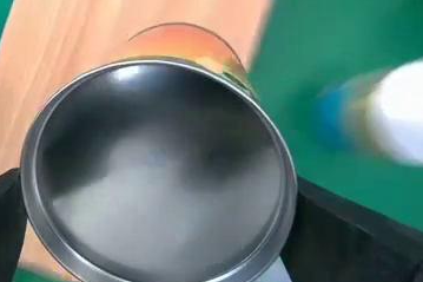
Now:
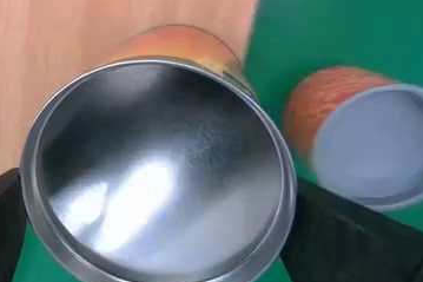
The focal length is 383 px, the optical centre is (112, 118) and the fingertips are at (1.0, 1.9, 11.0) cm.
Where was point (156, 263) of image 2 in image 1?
[154, 262]
